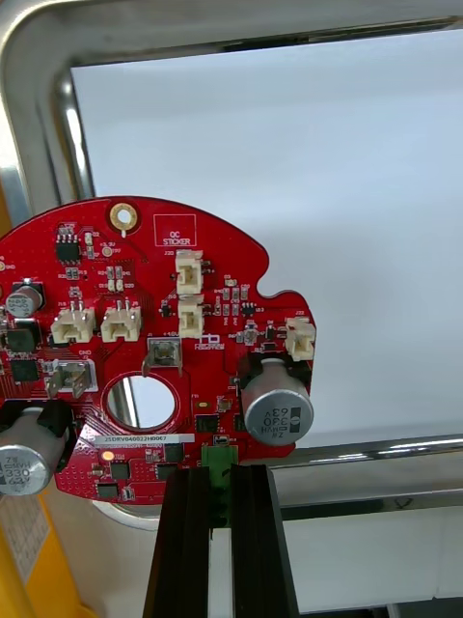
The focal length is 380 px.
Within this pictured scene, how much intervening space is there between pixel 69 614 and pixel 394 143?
0.328 meters

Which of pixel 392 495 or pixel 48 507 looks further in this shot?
pixel 48 507

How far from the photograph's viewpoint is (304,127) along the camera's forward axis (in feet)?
0.566

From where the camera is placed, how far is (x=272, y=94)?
168mm

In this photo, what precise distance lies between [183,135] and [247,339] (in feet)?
0.361

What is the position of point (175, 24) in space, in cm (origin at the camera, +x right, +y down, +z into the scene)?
(-1.8, -10.7, 14.6)

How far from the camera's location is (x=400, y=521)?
250mm

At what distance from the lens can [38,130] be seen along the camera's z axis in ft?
0.517

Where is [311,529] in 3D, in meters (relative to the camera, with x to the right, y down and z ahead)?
(0.059, 0.153, 0.250)

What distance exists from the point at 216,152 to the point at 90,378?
118mm

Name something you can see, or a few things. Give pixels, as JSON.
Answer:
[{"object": "round red circuit board", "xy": [145, 328]}]

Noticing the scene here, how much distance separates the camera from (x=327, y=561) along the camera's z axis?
25.9 cm

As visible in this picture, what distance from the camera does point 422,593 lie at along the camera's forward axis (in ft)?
0.890

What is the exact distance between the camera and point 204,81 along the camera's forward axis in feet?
0.546

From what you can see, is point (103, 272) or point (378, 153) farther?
point (378, 153)

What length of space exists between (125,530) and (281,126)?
0.850 ft

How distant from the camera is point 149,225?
0.319 ft
